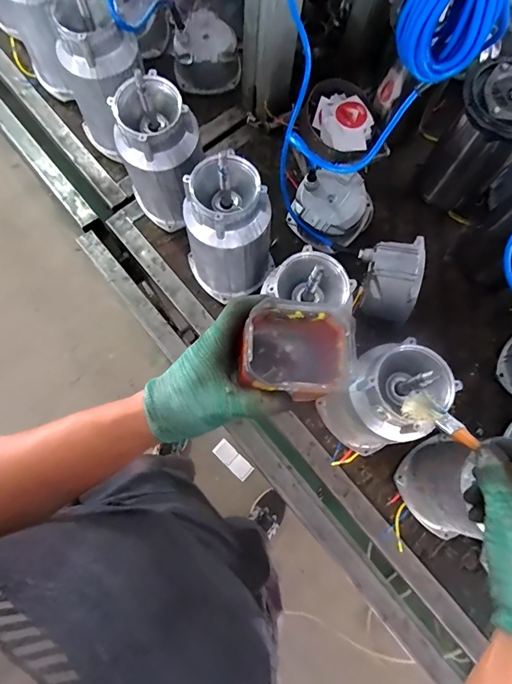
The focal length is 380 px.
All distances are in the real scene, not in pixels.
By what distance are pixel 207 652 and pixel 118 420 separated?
0.180 metres

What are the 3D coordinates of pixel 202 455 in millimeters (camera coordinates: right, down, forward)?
(-195, 411, 1387)

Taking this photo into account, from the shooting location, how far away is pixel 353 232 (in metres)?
0.677

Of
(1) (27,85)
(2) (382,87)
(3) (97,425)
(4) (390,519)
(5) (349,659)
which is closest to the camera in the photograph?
(3) (97,425)

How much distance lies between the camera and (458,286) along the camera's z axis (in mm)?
731

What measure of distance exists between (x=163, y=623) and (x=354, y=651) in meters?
1.298

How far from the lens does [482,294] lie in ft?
2.352

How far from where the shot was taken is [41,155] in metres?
0.735

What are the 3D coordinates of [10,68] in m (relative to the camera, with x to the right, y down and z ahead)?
(-0.480, -0.534, 0.749)

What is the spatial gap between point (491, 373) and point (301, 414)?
1.140 feet

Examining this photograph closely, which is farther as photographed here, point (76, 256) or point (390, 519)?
point (76, 256)

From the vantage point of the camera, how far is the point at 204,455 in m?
1.387

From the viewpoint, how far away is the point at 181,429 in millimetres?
327

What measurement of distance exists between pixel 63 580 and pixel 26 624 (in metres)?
0.036

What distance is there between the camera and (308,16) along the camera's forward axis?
750 mm

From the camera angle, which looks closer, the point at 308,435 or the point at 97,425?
the point at 97,425

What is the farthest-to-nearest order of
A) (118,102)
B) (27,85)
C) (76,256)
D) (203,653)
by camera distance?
(76,256) → (27,85) → (118,102) → (203,653)

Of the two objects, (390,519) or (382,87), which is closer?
(390,519)

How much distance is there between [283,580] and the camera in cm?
136.9

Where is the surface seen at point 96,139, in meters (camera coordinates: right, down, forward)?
(-0.295, -0.373, 0.708)

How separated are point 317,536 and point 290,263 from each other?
41.1 centimetres

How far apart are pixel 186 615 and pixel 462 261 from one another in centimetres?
70.8

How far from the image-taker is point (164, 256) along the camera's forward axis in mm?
703
